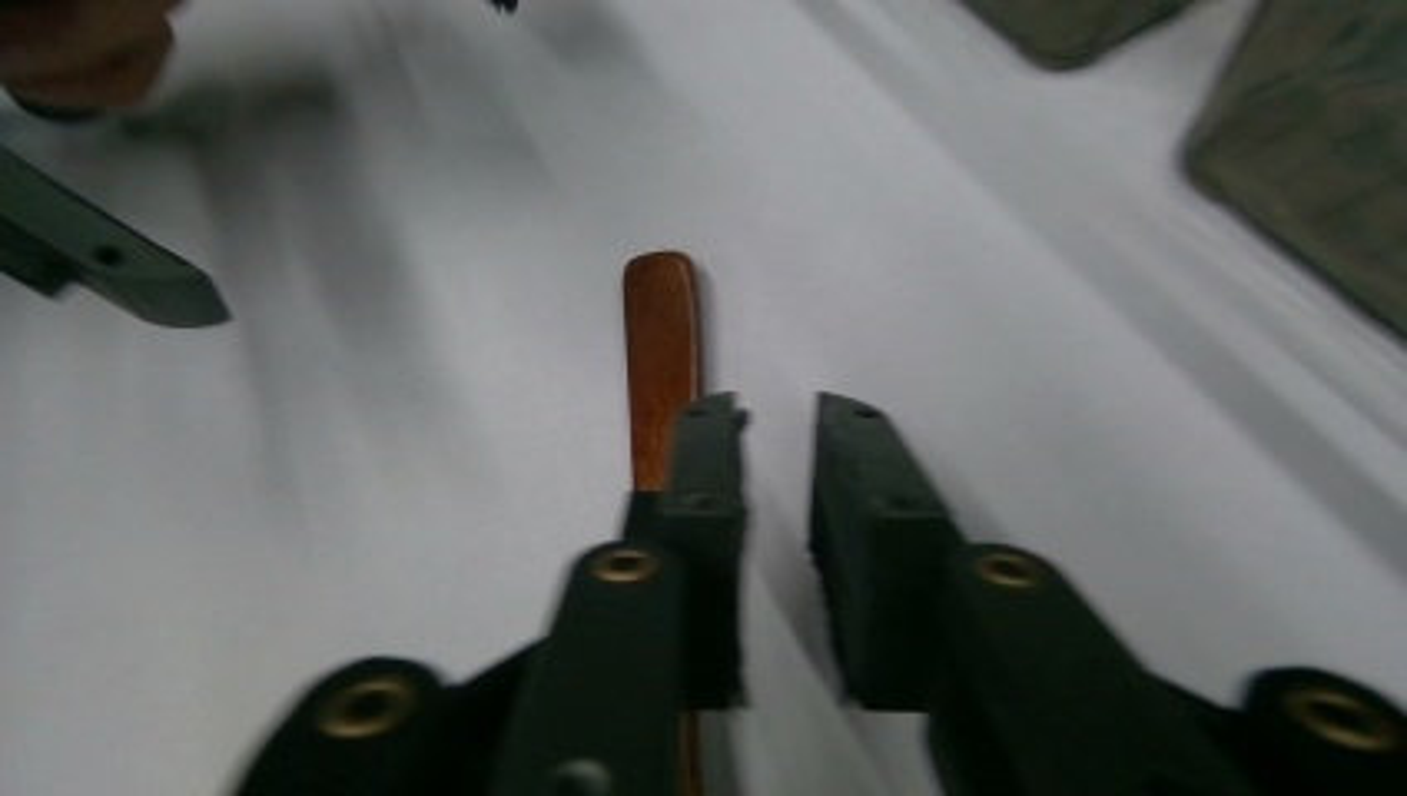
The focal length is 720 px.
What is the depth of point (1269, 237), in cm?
13.4
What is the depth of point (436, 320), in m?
0.17
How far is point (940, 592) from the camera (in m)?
0.07
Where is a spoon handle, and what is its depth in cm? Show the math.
Position in the image: (662, 339)
Opposite edges: (628, 373), (701, 373)
Size in pixels = 701 - 628 = 73 px
True size ≈ 1.5 cm
Distance = focal length × true size / size in pixels = 720 × 1.5 / 73 = 14.8 cm
